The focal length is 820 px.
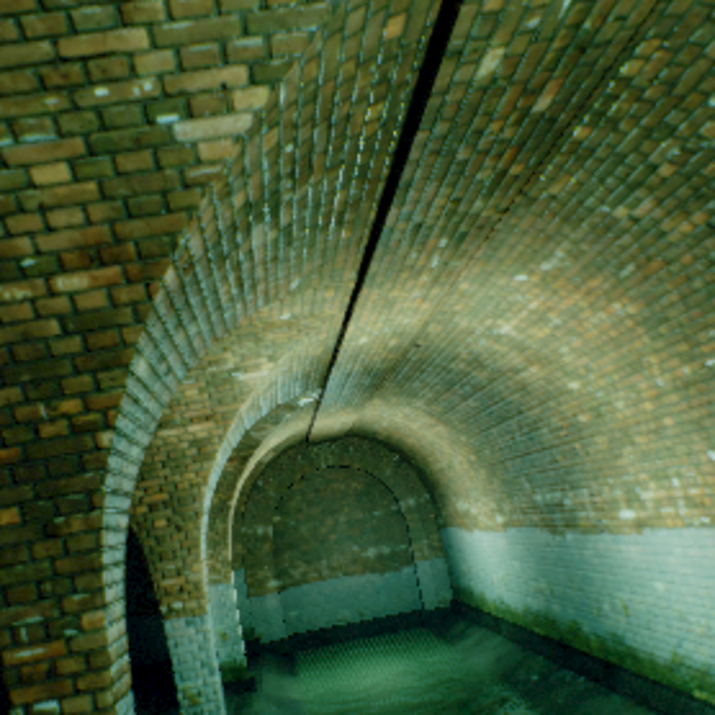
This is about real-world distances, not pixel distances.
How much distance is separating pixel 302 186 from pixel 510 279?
3.18 meters

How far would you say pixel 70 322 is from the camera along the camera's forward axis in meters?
3.51

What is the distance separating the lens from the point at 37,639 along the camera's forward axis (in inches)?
145

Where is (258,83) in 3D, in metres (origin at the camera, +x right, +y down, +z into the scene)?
(-0.36, -0.96, 3.08)

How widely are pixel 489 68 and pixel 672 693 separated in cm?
684

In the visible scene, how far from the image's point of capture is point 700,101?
4132mm

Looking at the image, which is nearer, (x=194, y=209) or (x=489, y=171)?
(x=194, y=209)

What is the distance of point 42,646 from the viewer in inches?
145

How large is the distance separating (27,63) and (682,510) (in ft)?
21.5

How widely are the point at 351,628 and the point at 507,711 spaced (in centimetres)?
835

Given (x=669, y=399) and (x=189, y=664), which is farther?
(x=189, y=664)

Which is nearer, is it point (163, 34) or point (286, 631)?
point (163, 34)

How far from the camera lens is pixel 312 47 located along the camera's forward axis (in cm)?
303

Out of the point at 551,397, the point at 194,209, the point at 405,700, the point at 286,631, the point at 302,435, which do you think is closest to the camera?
the point at 194,209

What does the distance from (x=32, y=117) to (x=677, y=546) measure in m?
6.76

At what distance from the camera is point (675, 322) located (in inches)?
245

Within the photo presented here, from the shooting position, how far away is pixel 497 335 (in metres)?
8.51

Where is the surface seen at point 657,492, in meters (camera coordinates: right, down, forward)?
(2.86, 1.33, 7.83)

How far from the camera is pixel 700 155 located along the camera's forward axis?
454cm

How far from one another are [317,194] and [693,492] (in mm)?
4640

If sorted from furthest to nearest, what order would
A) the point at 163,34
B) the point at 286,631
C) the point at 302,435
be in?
the point at 286,631 > the point at 302,435 > the point at 163,34

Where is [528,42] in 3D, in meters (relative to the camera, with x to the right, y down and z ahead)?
(0.67, -1.21, 3.41)

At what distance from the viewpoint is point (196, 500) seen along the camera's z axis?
8576 millimetres
